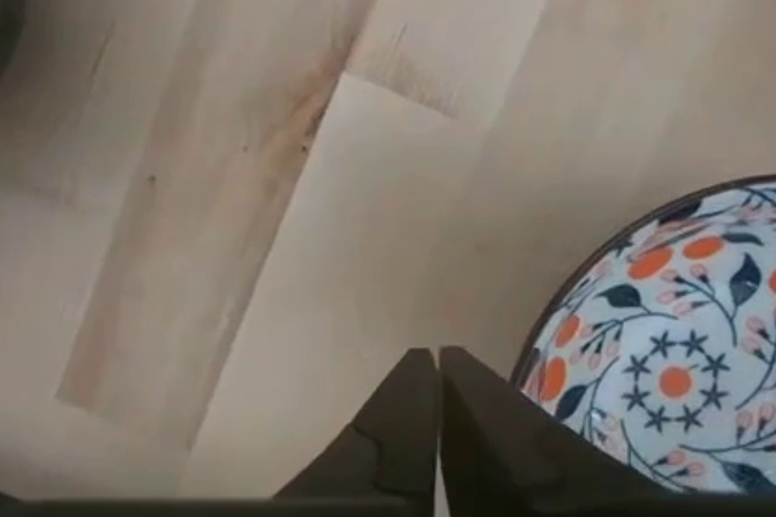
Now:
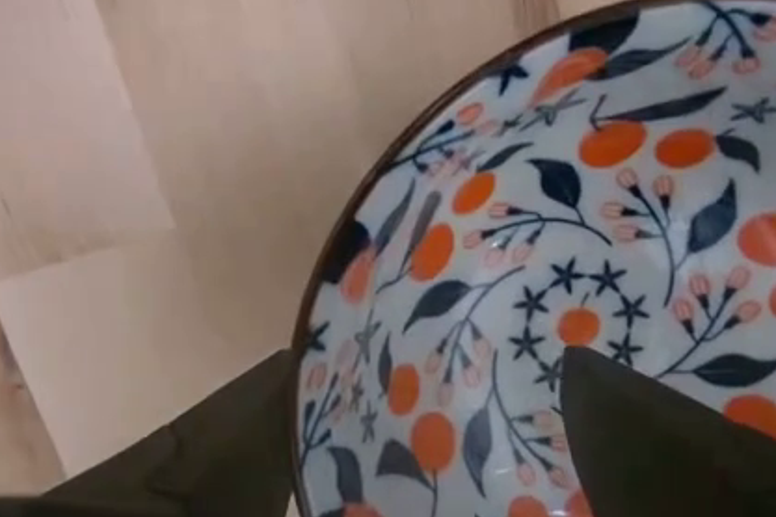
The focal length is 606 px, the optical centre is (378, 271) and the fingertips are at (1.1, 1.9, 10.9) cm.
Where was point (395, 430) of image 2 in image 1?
[549, 351]
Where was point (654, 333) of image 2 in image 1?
[715, 421]
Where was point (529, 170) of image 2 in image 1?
[739, 260]
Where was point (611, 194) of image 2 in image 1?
[764, 314]
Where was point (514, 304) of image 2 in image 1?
[652, 336]
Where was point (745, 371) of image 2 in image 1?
[756, 483]
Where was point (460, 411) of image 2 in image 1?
[573, 375]
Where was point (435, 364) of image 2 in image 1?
[586, 333]
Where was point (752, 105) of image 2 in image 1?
out of view
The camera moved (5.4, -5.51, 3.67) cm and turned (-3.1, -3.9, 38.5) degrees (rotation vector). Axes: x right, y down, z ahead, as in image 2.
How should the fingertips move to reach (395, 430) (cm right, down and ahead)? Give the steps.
Same point in image 1: (549, 351)
Lens distortion: small
Without the rotation = (549, 351) rotated by (3.1, 3.9, -38.5) degrees = (594, 182)
Shift in y = 182 - 430 = -248 px
Pixels from centre = 182 - 271 = -89 px
Depth = (focal length * move down - pixels from centre * move ahead) / shift = (606 * (-5.51) - (-89) * 3.67) / (-248) = (-3339.06 - (-326.63)) / (-248) = -3012.43 / (-248) = 12.1 cm
Right of the camera = (x - centre x) * depth / focal length = (395 - 378) * 12.1 / 606 = 0.3 cm
Down from the camera = (y - centre y) * depth / focal length = (430 - 271) * 12.1 / 606 = 3.2 cm
From the fingertips = (right, down, depth) - fingertips = (0.3, 3.2, 12.1) - (1.1, 1.9, 10.9) = (-0.8, 1.3, 1.2) cm
Is that point where the fingertips would close? maybe
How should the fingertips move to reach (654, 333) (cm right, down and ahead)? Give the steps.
Same point in image 1: (715, 421)
Lens distortion: small
Without the rotation = (715, 421) rotated by (3.1, 3.9, -38.5) degrees = (779, 130)
Shift in y = 130 - 333 = -203 px
Pixels from centre = 130 - 271 = -141 px
Depth = (focal length * move down - pixels from centre * move ahead) / shift = (606 * (-5.51) - (-141) * 3.67) / (-203) = (-3339.06 - (-517.47)) / (-203) = -2821.59 / (-203) = 13.9 cm
Right of the camera = (x - centre x) * depth / focal length = (654 - 378) * 13.9 / 606 = 6.3 cm
Down from the camera = (y - centre y) * depth / focal length = (333 - 271) * 13.9 / 606 = 1.4 cm
From the fingertips = (right, down, depth) - fingertips = (6.3, 1.4, 13.9) - (1.1, 1.9, 10.9) = (5.2, -0.5, 3.0) cm
Is that point where the fingertips would close? no
